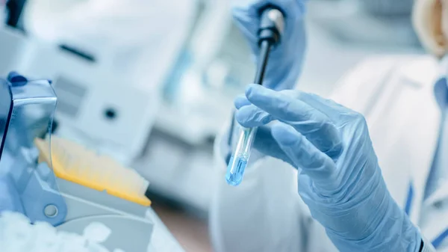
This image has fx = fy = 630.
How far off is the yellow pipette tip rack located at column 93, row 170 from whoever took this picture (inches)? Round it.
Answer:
21
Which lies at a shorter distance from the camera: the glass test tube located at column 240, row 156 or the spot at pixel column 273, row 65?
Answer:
glass test tube located at column 240, row 156
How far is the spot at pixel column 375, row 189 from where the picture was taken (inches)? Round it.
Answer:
21
